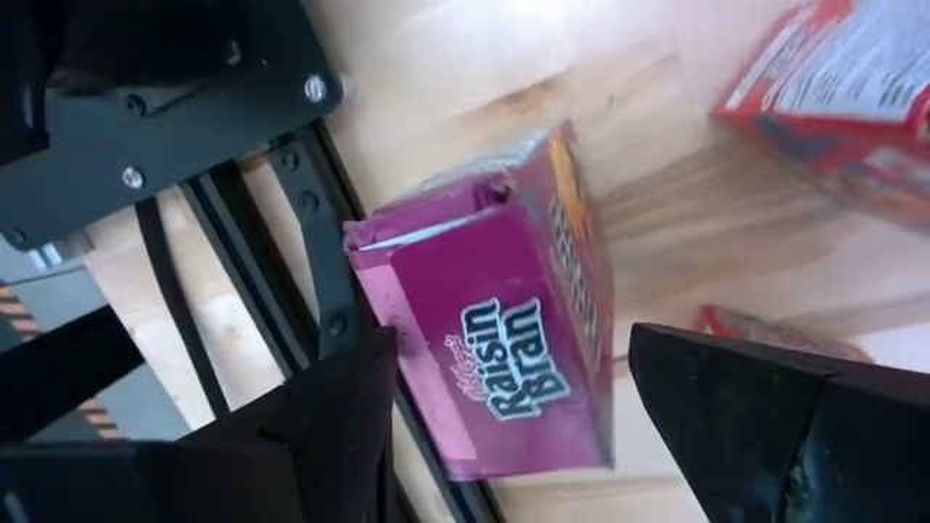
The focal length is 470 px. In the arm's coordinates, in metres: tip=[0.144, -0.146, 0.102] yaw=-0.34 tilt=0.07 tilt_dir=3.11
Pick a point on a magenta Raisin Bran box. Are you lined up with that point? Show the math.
Magenta Raisin Bran box: pixel (503, 314)
Where the gripper would land: (512, 347)
Error right in the image: about -0.003 m
Error up in the image: about 0.014 m
Image right, in the arm's axes = (cos(yaw), sin(yaw)) = (cos(-0.34), sin(-0.34)) = (0.943, -0.333)
Image up, in the arm's axes = (-sin(yaw), cos(yaw)) = (0.333, 0.943)
Move = error right * image right + error up * image up = -0.003 * (0.943, -0.333) + 0.014 * (0.333, 0.943) = (0.002, 0.014) m
New position = tip + move = (0.144, -0.146) + (0.002, 0.014) = (0.146, -0.132) m
Length of the move = sqrt(0.002^2 + 0.014^2) = 0.014 m
Lined up (within 0.02 m)? 0.014 < 0.02, so yes
